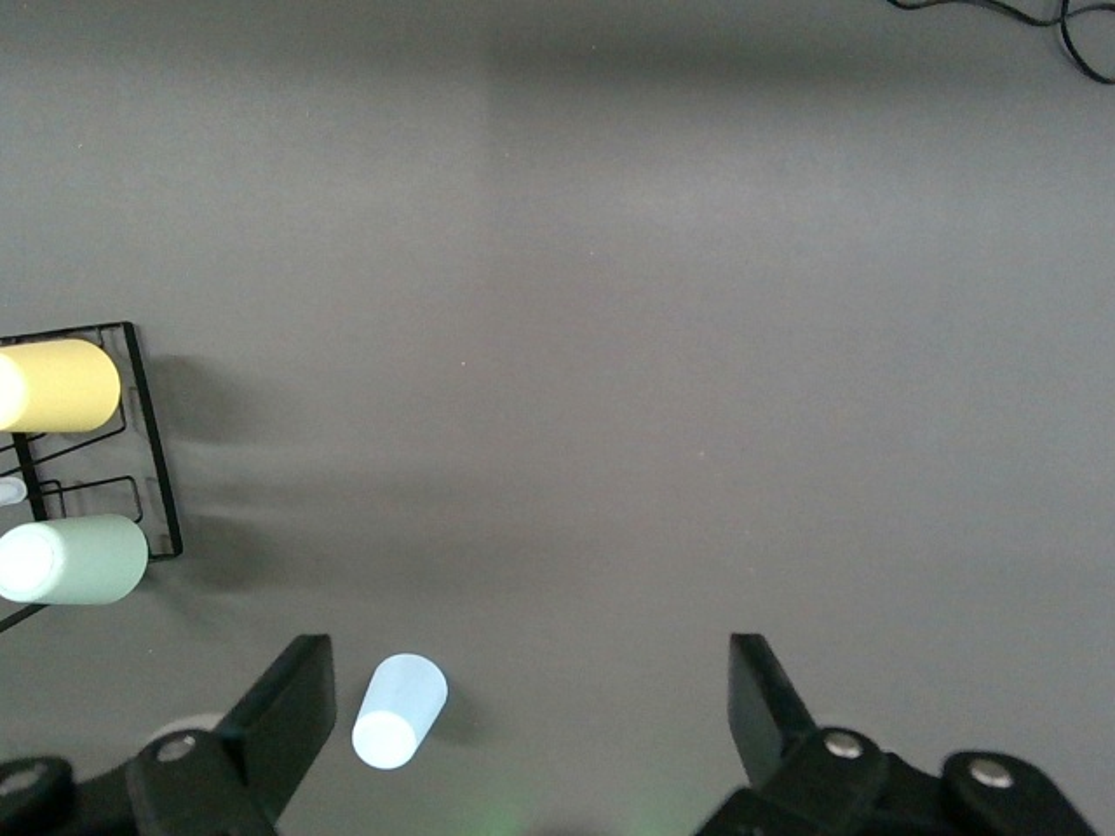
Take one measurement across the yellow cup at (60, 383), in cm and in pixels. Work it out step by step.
Actual size ~ 7.1 cm
Endpoints: (60, 340), (60, 431)
Size in the image = 431 - 340 = 91 px
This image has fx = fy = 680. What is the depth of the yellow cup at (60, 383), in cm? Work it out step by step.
Depth = focal length * actual size / size in the image = 680 * 7.1 / 91 = 53.1 cm
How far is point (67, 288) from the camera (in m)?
0.602
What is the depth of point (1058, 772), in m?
0.657
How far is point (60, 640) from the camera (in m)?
0.675
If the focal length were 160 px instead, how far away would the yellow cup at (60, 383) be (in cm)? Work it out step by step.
Depth = focal length * actual size / size in the image = 160 * 7.1 / 91 = 12.5 cm
